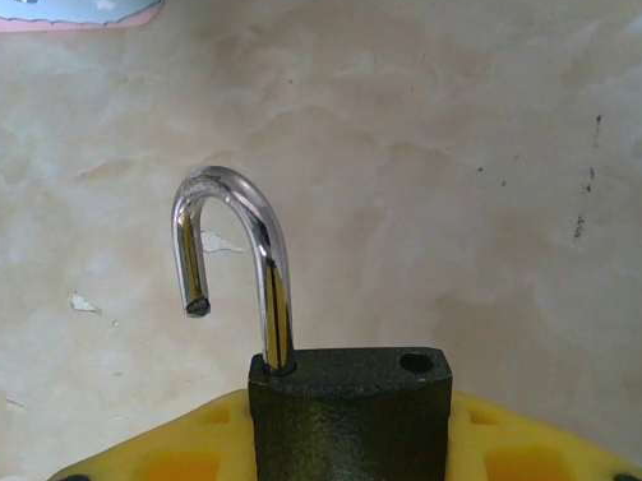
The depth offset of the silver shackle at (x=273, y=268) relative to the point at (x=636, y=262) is -0.06 m.
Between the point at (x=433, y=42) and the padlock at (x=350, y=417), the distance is 0.13 m.
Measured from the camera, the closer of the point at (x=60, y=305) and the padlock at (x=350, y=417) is the padlock at (x=350, y=417).
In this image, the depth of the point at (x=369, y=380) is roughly 0.08 m.
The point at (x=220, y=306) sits 0.17 m from the camera.
